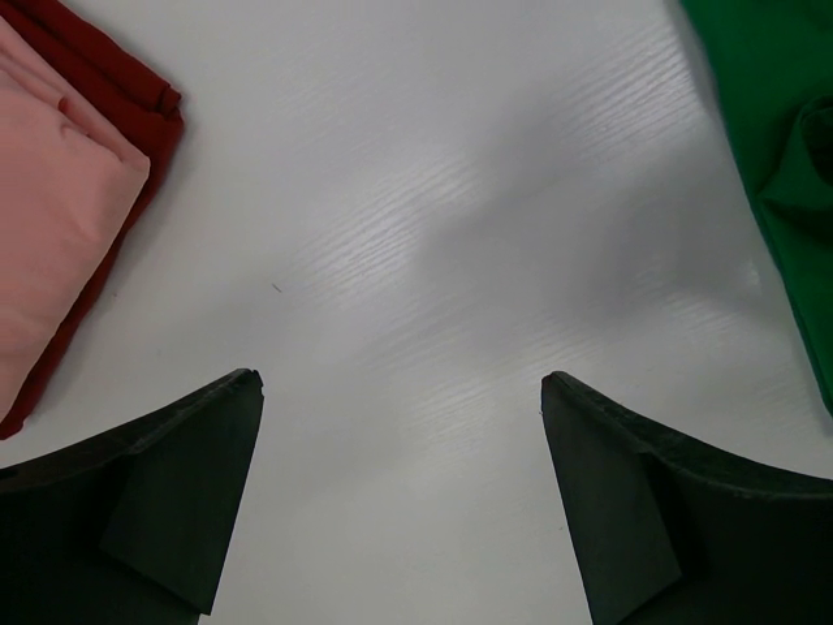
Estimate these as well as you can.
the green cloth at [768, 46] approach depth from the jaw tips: 0.16 m
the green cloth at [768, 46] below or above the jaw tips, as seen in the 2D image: above
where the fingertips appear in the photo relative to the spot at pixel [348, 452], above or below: above
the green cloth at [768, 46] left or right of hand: right
